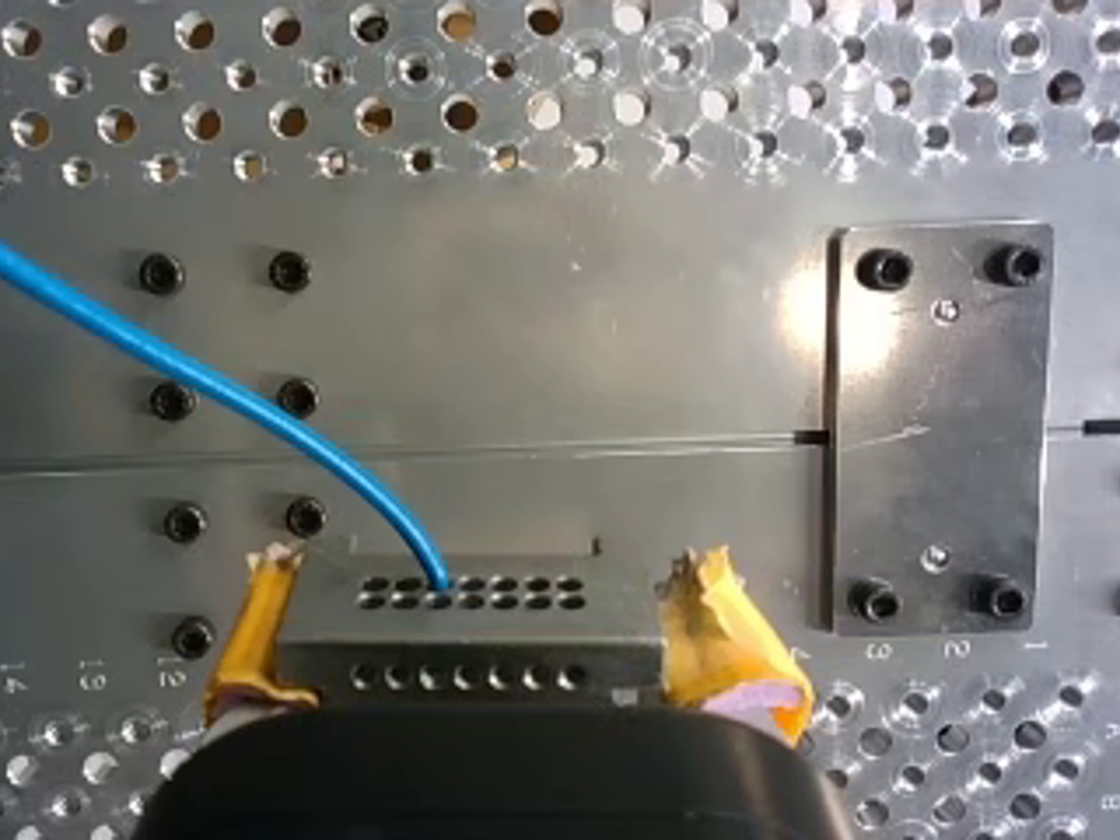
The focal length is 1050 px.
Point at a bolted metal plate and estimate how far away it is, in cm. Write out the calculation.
Location: (939, 334)
Endpoints: (941, 229), (941, 631)
Span in the image = 631 - 229 = 402 px
True span ≈ 9.8 cm
Depth = focal length × true span / span in the image = 1050 × 9.8 / 402 = 25.6 cm
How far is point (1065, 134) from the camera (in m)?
0.247
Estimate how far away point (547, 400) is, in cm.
25.8
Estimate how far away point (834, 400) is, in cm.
25.6
